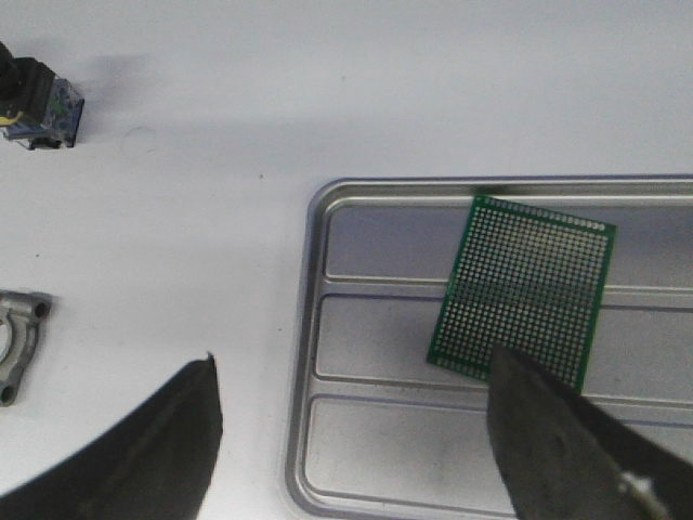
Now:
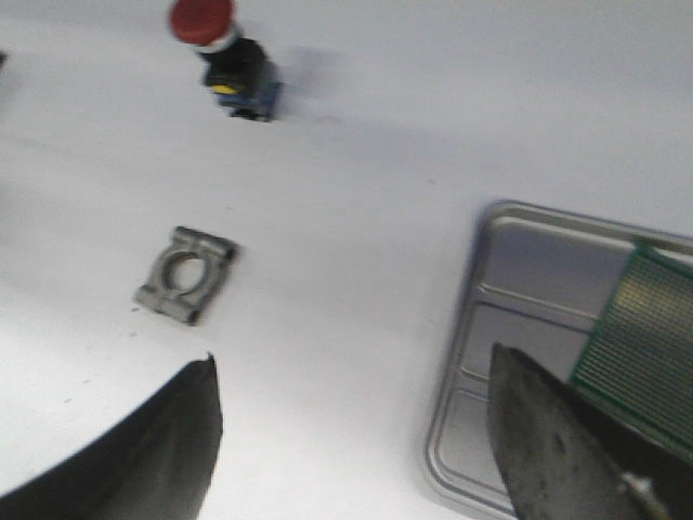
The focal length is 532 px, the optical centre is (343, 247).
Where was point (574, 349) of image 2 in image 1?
[429, 320]
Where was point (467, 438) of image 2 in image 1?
[334, 450]
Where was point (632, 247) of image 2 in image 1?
[471, 199]
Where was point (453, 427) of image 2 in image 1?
[317, 442]
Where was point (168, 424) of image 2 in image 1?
on the gripper
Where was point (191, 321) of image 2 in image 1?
[5, 400]
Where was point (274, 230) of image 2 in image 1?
[93, 267]
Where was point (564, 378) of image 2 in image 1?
[425, 353]
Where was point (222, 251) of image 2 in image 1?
[30, 309]
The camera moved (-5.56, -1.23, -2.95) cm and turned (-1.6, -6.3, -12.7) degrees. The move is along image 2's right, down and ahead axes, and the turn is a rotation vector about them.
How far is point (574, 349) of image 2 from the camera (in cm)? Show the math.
In image 1: (429, 320)
Lens distortion: small
With the camera's turn undone = (429, 320) rotated by (1.6, 6.3, 12.7) degrees = (472, 330)
Parallax in x = 472 - 574 = -102 px
Pixels from centre = 472 - 343 = 129 px
Depth = (focal length * move right - pixels from centre * move ahead) / parallax = (532 * (-5.56) - 129 * (-2.95)) / (-102) = (-2957.92 - (-380.55)) / (-102) = -2577.37 / (-102) = 25.3 cm
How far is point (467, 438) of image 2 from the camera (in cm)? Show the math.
In image 1: (334, 450)
Lens distortion: small
With the camera's turn undone = (334, 450) rotated by (1.6, 6.3, 12.7) degrees = (350, 433)
Parallax in x = 350 - 467 = -117 px
Pixels from centre = 350 - 343 = 7 px
Depth = (focal length * move right - pixels from centre * move ahead) / parallax = (532 * (-5.56) - 7 * (-2.95)) / (-117) = (-2957.92 - (-20.65)) / (-117) = -2937.27 / (-117) = 25.1 cm
